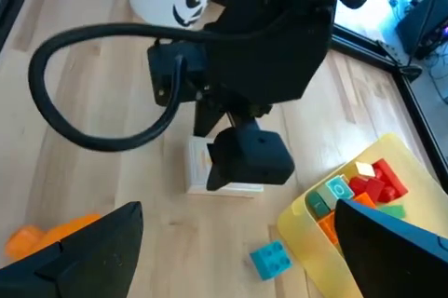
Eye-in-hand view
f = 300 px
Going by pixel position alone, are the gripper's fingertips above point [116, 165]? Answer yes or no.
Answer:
no
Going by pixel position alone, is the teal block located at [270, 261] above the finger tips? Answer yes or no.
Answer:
no
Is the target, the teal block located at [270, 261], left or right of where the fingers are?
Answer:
right
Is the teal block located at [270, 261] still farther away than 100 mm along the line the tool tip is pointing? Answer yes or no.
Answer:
yes
